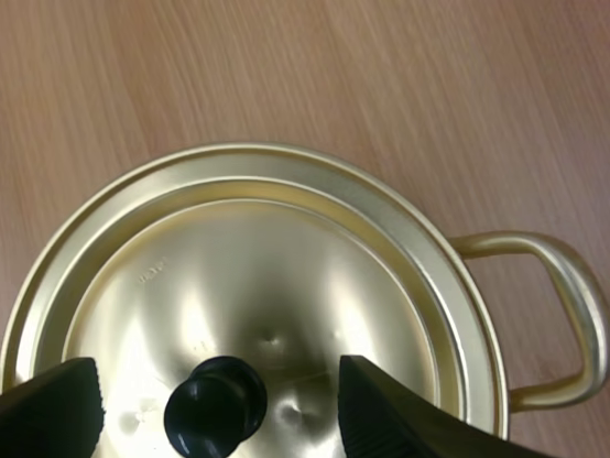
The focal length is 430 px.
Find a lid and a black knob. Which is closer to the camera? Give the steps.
Lid: at (269, 255), depth ~ 15.2 cm
Black knob: at (217, 407), depth ~ 11.4 cm
Compare the depths: 11.4 < 15.2
Answer: black knob
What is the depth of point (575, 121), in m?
0.202
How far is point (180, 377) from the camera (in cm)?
15.1
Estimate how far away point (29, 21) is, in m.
0.252
